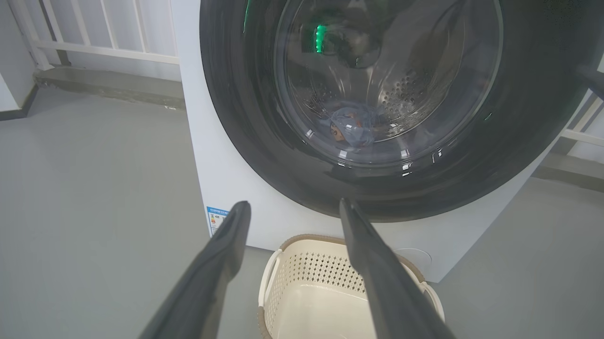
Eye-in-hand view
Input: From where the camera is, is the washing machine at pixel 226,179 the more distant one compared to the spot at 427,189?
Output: Yes.
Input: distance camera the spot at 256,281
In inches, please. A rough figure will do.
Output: About 21 in.
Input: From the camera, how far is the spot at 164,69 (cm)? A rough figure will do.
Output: About 126 cm.
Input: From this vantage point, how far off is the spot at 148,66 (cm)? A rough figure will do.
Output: About 125 cm.
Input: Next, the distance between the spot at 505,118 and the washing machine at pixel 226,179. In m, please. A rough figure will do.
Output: About 0.47 m.
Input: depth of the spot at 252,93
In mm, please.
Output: About 345 mm.
